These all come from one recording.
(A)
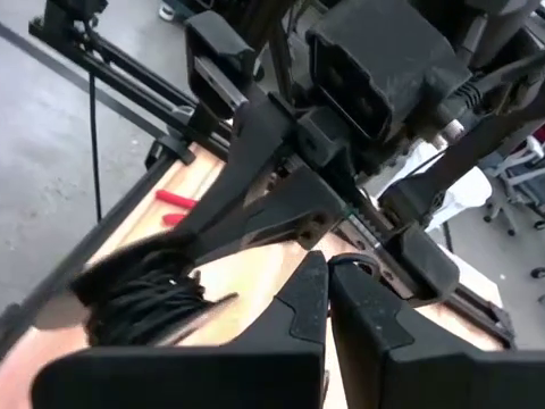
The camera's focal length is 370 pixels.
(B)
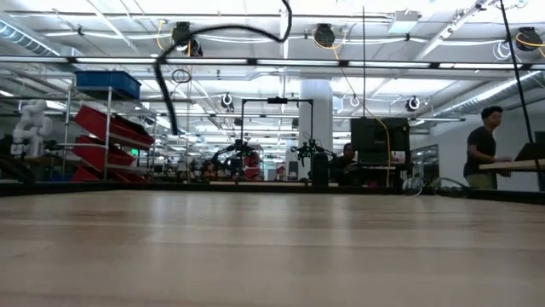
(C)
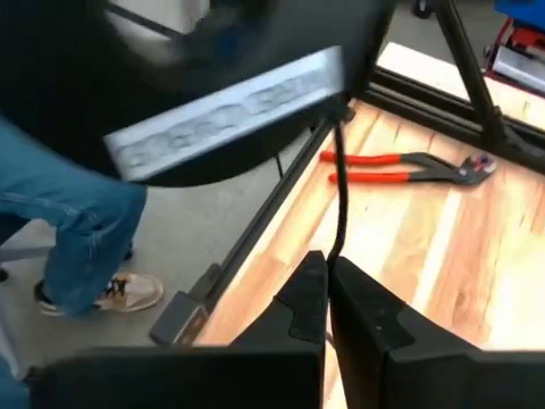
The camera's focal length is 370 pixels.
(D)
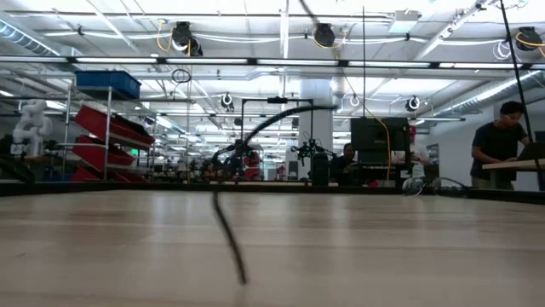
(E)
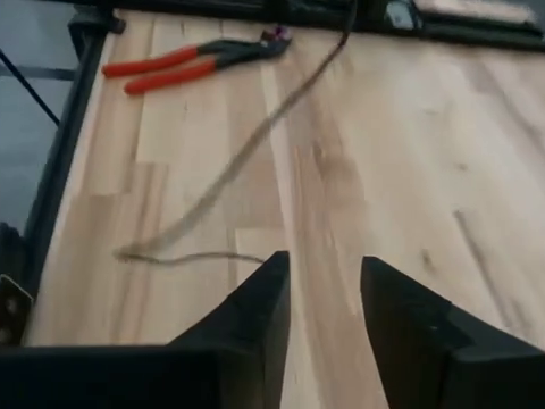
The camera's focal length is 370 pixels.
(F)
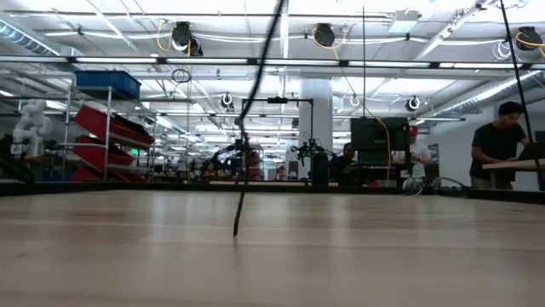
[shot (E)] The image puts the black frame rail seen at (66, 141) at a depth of 34.9 centimetres.
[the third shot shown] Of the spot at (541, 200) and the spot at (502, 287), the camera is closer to the spot at (502, 287).
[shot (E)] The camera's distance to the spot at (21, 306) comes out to 23.7 centimetres.
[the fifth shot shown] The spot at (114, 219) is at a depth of 30.7 centimetres.
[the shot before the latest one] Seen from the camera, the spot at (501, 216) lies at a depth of 37.0 centimetres.
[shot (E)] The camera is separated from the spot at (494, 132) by 45.4 centimetres.
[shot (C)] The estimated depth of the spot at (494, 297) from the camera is 39.8 centimetres.
